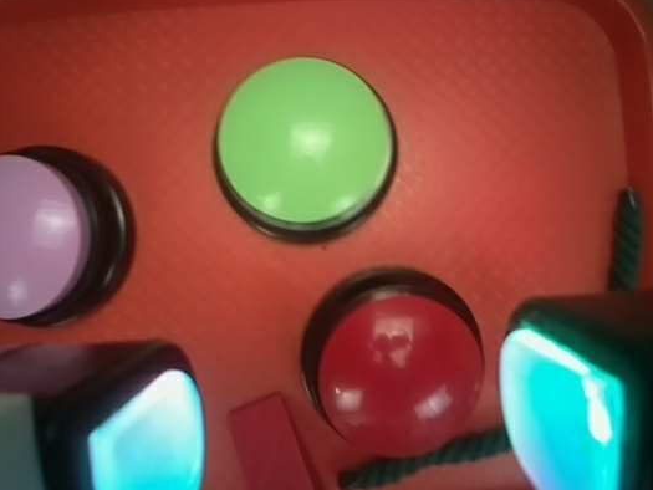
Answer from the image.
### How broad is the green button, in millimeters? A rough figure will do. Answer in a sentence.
The physical width of the green button comes out to 73 mm.

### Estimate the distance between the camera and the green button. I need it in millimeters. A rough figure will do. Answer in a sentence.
The camera sees the green button at a depth of 168 mm.

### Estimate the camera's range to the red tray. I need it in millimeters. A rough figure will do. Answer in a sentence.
The estimated depth of the red tray from the camera is 212 mm.

